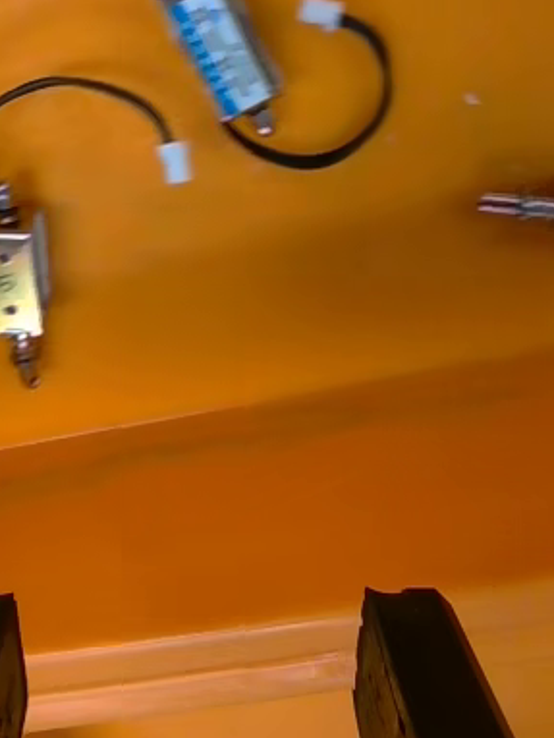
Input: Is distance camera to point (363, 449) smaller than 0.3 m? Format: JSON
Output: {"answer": true}
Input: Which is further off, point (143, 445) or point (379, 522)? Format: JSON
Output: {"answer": "point (143, 445)"}
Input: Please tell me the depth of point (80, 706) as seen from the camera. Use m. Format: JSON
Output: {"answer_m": 0.195}
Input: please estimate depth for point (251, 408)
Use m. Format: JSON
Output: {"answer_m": 0.222}
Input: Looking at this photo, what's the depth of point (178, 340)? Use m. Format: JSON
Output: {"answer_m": 0.206}
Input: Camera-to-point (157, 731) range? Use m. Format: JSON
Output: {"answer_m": 0.331}
